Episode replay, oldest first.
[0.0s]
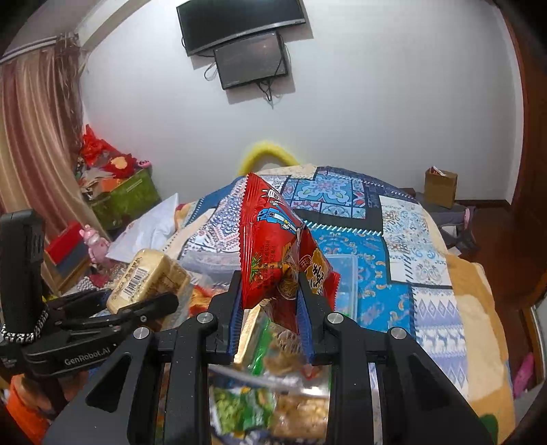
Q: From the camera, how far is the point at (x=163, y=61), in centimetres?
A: 99.1 cm.
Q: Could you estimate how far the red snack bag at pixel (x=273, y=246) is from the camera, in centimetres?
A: 10.5 cm.
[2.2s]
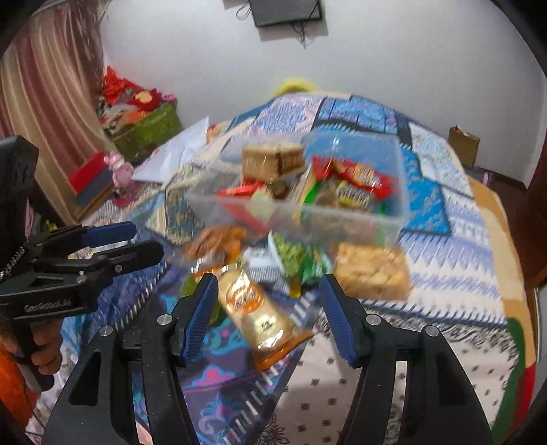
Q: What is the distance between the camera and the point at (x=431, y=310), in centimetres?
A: 14.4 cm.
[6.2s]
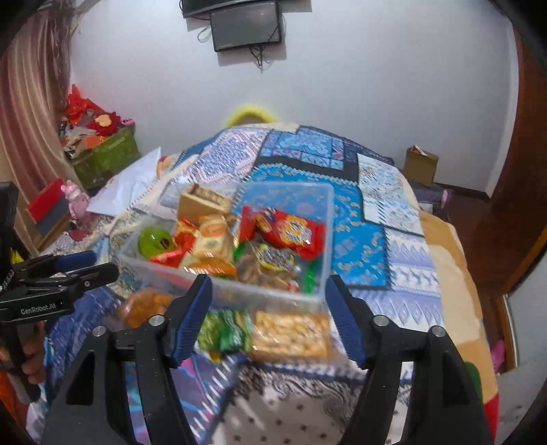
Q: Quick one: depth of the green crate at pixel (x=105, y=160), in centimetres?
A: 112.2 cm.
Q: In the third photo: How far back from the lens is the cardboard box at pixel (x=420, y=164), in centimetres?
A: 92.2 cm.
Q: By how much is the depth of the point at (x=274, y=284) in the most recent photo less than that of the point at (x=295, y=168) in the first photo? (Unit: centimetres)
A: 40.0 cm.
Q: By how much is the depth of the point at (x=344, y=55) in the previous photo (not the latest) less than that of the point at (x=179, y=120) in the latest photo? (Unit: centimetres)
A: 42.4 cm.
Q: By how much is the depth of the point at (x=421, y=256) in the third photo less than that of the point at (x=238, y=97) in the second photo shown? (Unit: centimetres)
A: 104.1 cm.
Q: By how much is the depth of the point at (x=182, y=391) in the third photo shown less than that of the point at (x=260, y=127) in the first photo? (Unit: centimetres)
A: 105.4 cm.
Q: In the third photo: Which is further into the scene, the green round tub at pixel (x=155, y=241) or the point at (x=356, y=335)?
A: The green round tub at pixel (x=155, y=241).
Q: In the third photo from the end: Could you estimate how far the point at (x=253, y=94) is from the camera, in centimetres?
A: 108.3 cm.
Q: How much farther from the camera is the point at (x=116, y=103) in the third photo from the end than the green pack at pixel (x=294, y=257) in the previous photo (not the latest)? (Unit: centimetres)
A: 101.8 cm.
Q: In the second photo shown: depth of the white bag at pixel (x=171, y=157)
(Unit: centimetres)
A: 84.3 cm.
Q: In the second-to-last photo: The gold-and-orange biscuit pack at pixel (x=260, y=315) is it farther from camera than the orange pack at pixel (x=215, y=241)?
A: No.
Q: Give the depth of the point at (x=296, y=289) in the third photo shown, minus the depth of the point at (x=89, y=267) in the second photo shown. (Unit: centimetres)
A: 11.9 cm.
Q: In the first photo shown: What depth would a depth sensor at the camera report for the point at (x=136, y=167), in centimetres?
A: 142.6 cm.
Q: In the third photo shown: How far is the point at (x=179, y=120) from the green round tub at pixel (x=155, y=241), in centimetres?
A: 139.0 cm.
